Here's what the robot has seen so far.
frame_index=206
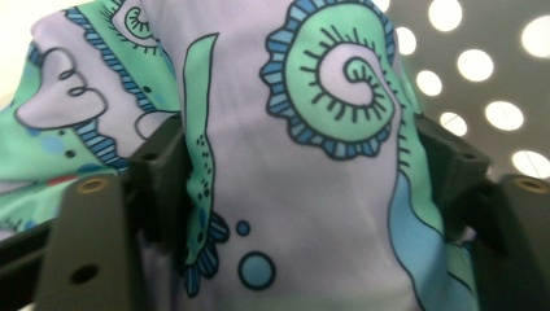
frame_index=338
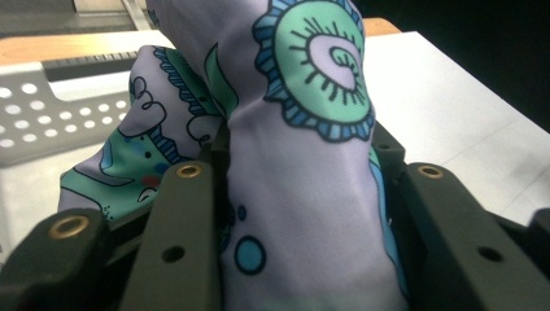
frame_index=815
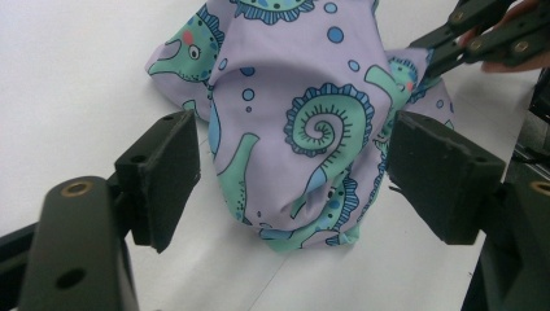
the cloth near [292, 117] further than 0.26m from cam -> No.
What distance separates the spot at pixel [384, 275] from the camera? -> 0.180m.
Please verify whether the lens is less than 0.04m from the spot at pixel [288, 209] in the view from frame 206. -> No.
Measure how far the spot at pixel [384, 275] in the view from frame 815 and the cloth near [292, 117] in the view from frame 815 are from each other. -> 0.123m.
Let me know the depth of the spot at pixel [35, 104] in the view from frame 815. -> 0.183m.
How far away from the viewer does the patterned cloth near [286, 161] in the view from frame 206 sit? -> 0.072m.
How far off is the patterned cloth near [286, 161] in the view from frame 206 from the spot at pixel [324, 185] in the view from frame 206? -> 0.012m.
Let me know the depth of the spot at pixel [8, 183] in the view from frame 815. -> 0.160m.
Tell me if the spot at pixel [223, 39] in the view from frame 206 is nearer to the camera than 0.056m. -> No.
